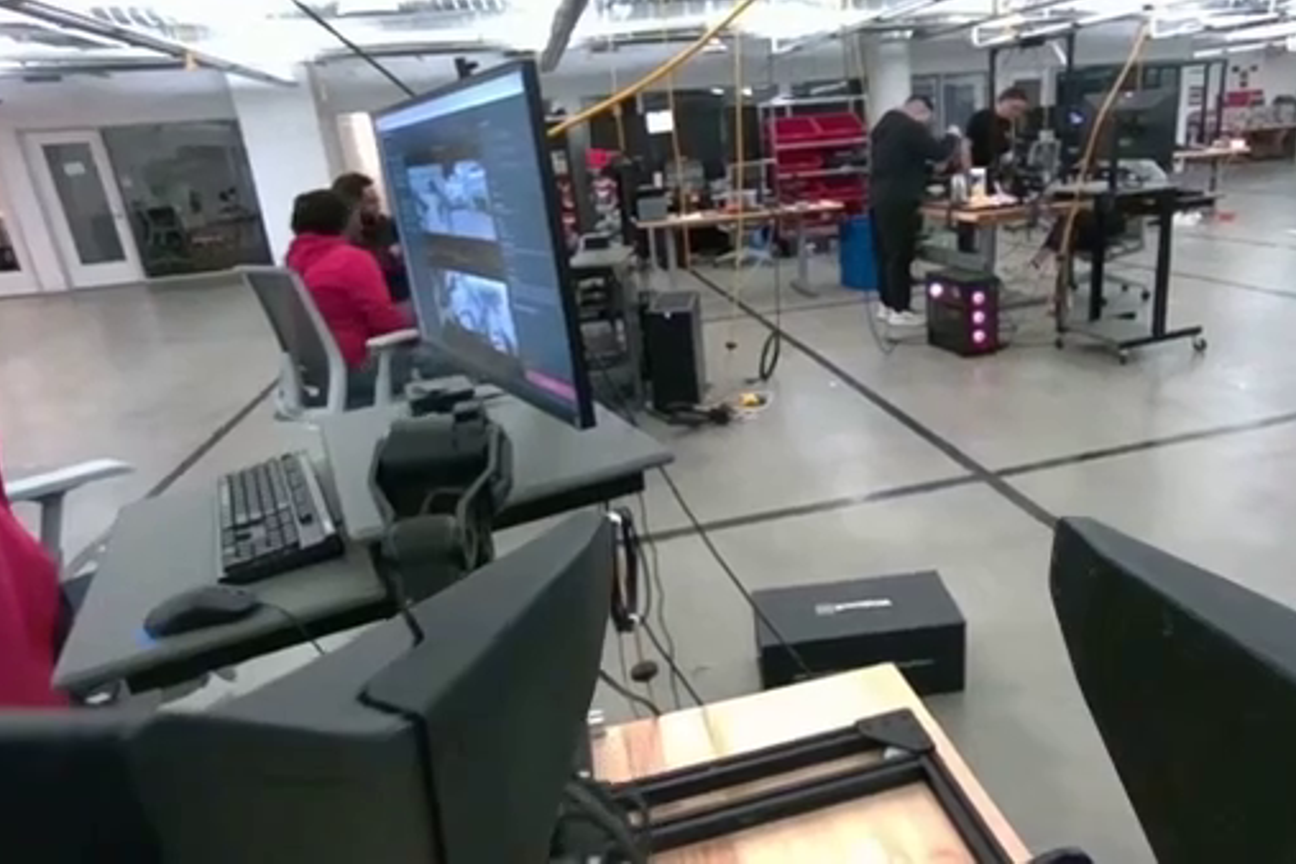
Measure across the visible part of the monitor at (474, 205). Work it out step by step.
Physical size: about 41.5 cm
Edge pixels: (452, 86), (510, 392)
Apparent size = sqrt((510 - 452)^2 + (392 - 86)^2) = 311 px
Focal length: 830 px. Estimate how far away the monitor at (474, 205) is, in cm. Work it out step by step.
Depth = focal length * physical size / apparent size = 830 * 41.5 / 311 = 110.8 cm
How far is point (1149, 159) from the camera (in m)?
4.588
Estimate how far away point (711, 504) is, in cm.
345.6
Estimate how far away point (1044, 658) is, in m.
2.378
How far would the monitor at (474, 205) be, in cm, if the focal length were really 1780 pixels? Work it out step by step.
Depth = focal length * physical size / apparent size = 1780 * 41.5 / 311 = 237.5 cm
